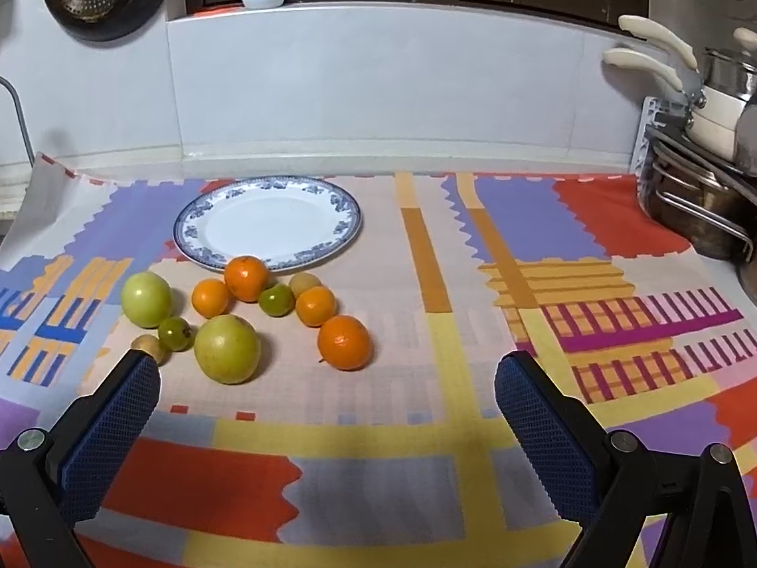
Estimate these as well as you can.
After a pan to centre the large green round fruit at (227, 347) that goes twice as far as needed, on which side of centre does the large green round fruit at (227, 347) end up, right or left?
right
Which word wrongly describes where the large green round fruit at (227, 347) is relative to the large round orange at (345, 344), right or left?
right
